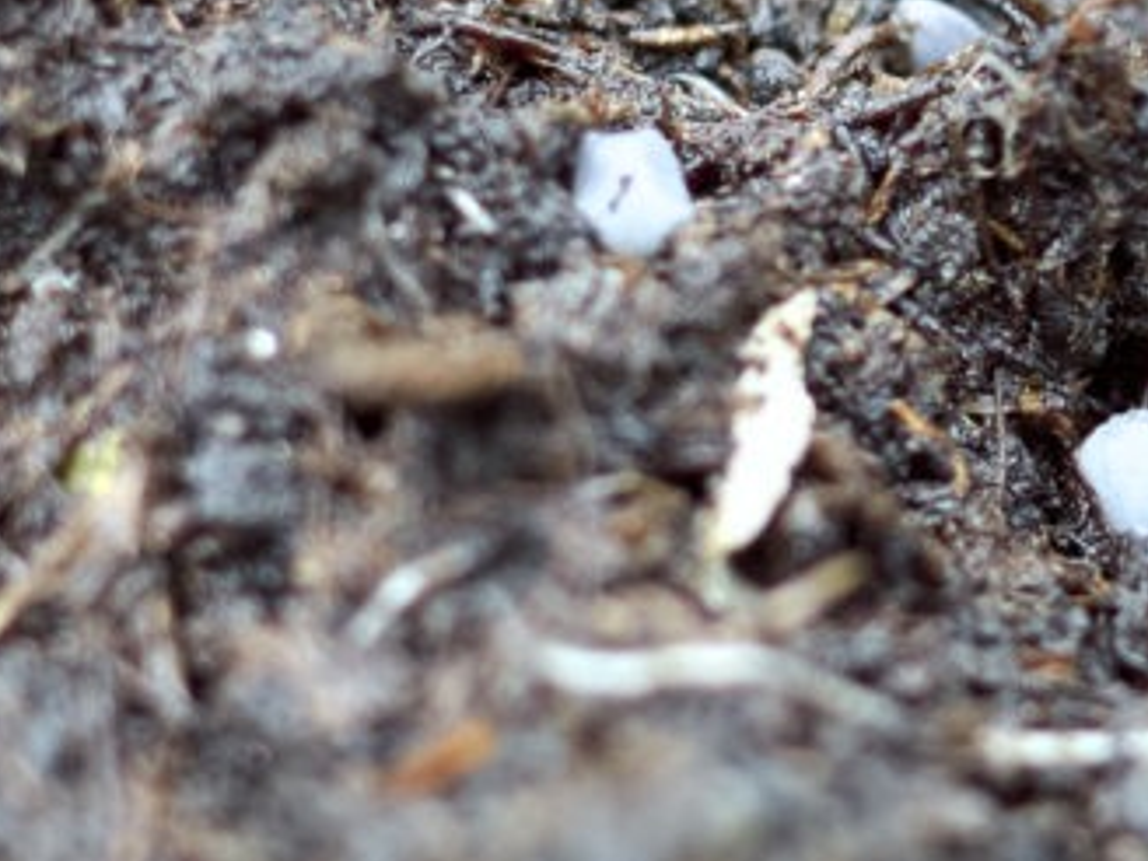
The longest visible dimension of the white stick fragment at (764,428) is 12 millimeters.
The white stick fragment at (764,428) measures 3 millimeters across.
